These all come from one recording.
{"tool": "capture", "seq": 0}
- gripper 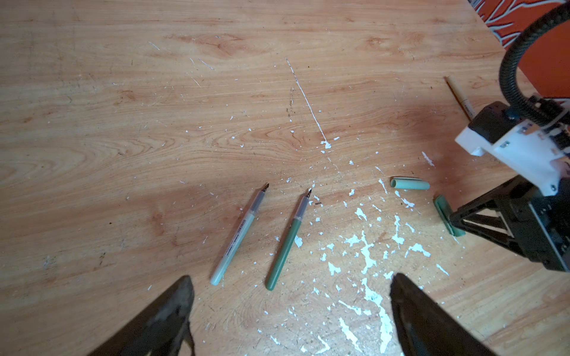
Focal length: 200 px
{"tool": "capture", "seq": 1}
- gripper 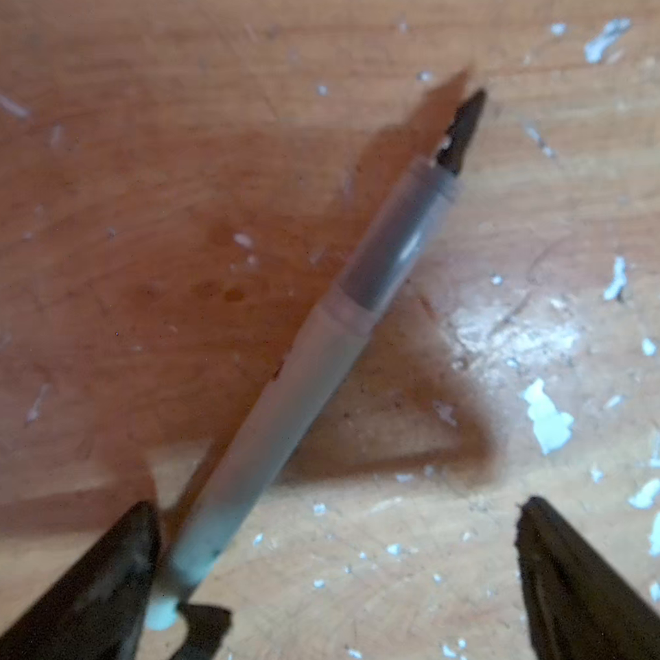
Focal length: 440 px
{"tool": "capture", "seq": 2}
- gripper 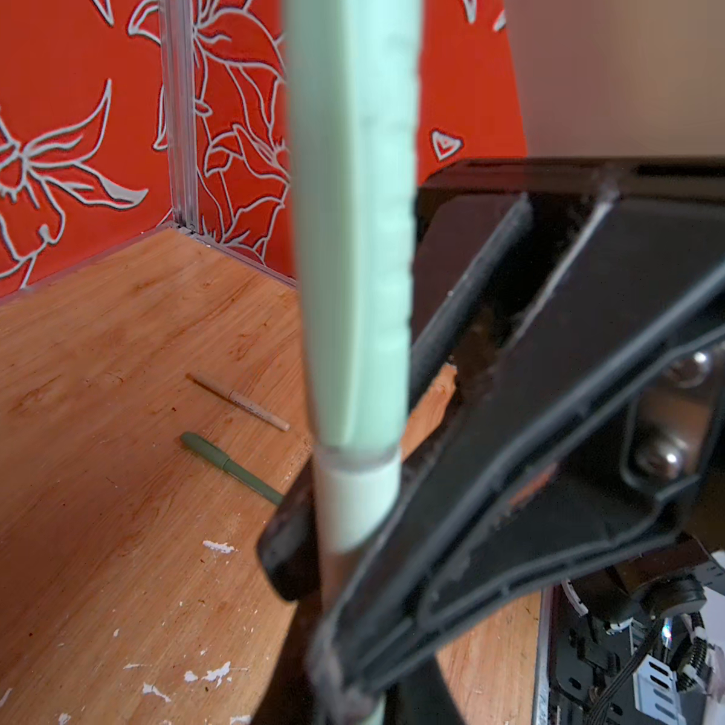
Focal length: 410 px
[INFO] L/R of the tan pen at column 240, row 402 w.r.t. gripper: left
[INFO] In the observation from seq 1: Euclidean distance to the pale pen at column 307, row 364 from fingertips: 1.4 inches
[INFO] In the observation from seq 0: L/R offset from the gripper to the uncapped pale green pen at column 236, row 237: 2.4 inches left
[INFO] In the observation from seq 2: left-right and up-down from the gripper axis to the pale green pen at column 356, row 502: 0.1 inches right, 1.9 inches up
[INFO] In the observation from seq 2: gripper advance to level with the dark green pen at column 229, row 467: 10.5 inches
